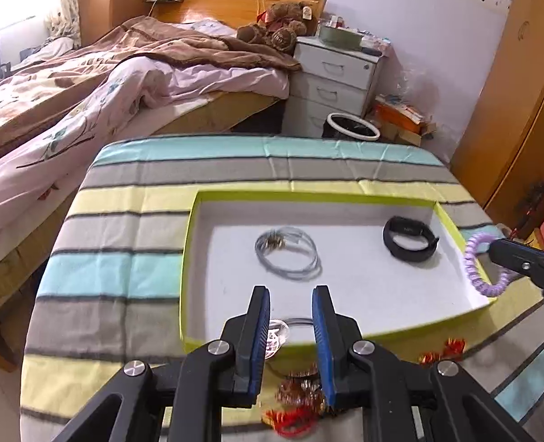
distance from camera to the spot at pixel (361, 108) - 119.4 centimetres
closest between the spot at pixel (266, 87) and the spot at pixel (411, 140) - the spot at pixel (266, 87)
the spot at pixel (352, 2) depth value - 122.3 centimetres
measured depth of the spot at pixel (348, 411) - 15.7 centimetres
